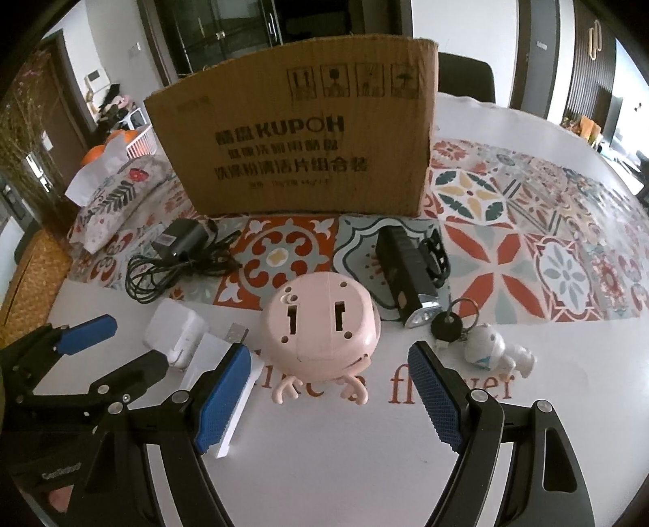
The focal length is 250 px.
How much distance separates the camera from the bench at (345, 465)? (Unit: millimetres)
It's roughly 117mm from the lens.
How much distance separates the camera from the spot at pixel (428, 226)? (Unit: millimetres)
It's roughly 204mm from the lens.
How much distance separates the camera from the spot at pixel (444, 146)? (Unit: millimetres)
It's roughly 283mm from the lens.
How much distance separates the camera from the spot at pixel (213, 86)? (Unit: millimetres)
It's roughly 118mm from the lens.
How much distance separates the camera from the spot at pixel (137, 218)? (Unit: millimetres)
It's roughly 293mm from the lens.
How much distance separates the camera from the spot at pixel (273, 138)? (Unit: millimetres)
It's roughly 157mm from the lens.
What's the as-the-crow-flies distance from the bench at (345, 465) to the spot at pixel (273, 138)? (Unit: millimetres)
About 220mm.
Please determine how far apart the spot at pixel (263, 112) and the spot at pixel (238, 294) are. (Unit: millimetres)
Estimated: 139mm.
